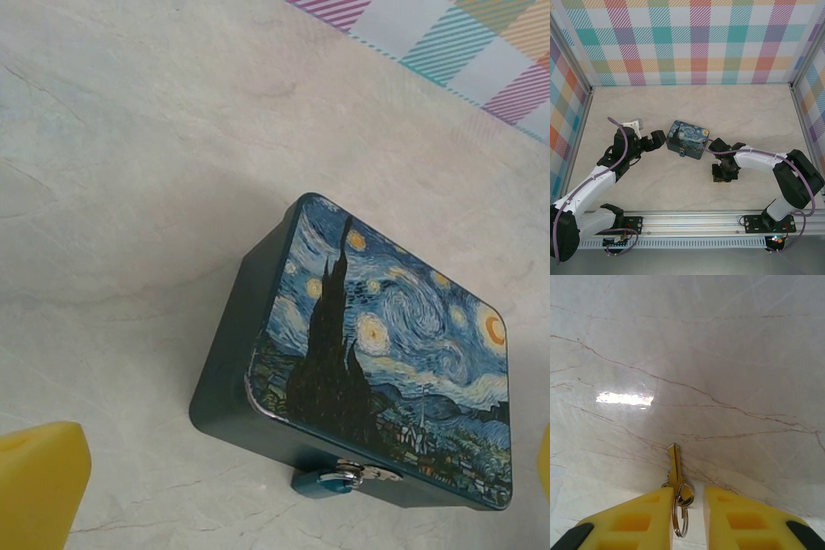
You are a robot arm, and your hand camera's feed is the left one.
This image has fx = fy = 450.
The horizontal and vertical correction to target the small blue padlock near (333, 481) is 1.2 cm right and 13.1 cm down.
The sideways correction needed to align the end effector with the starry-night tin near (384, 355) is 3.8 cm right.
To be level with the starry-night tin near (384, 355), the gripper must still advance 12.5 cm.
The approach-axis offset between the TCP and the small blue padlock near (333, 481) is 9.9 cm.
